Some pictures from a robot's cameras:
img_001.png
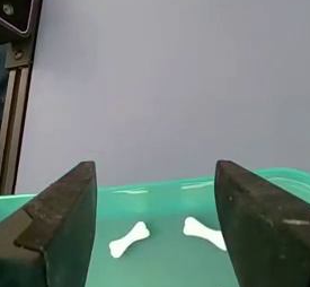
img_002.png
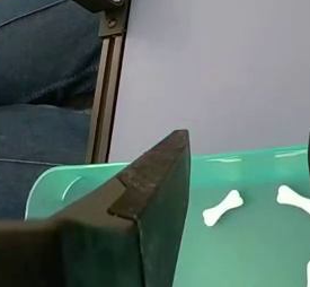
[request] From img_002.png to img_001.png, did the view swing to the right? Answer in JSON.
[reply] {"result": "yes"}
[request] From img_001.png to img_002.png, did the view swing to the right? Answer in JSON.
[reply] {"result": "no"}
